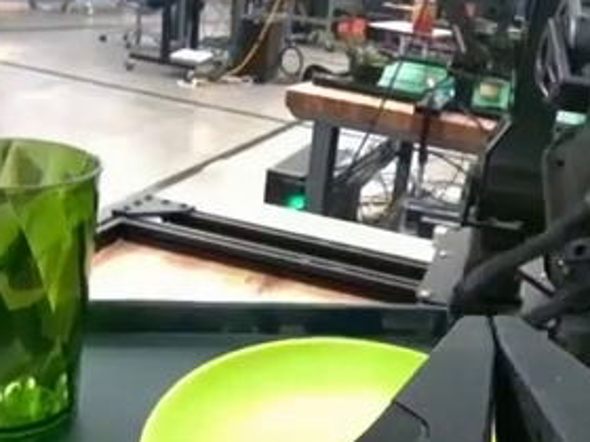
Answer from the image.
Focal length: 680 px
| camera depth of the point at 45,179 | 1.4 ft |
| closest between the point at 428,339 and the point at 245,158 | the point at 428,339 |
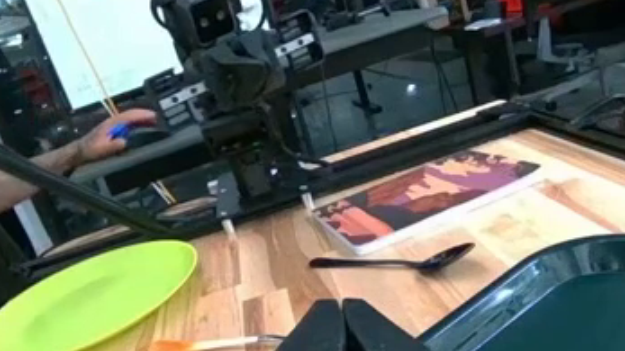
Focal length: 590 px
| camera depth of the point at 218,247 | 2.3 ft |
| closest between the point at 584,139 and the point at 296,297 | the point at 296,297 |
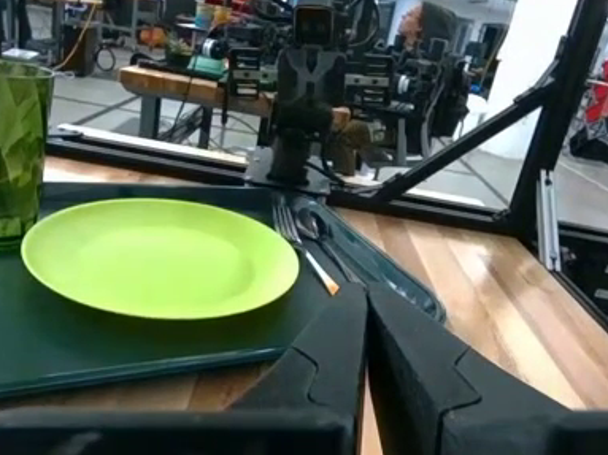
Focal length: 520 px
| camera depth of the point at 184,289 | 1.5 ft |
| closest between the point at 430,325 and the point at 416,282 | the point at 430,325 |
